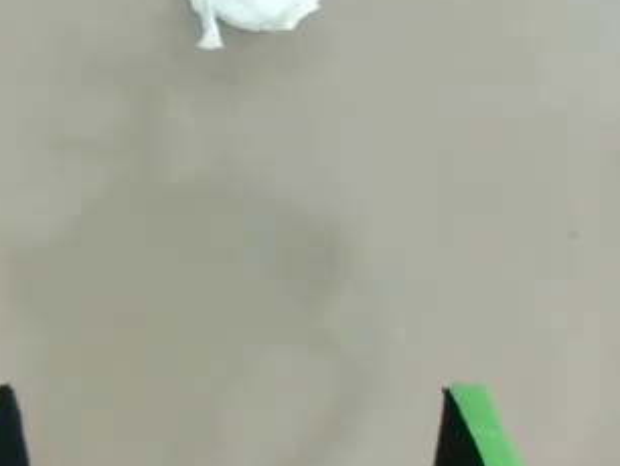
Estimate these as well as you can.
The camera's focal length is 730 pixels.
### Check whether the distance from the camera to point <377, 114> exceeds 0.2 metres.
yep

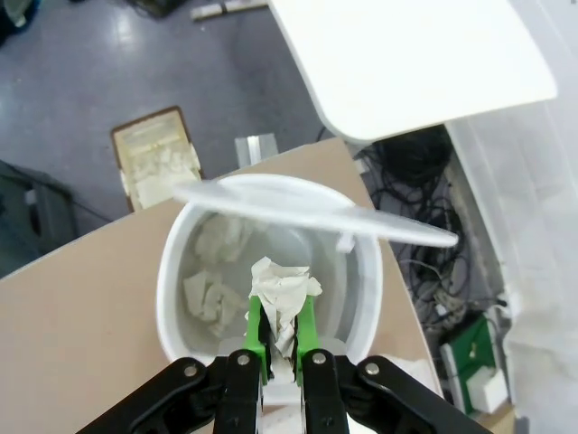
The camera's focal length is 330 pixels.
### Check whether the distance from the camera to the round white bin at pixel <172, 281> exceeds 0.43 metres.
nope

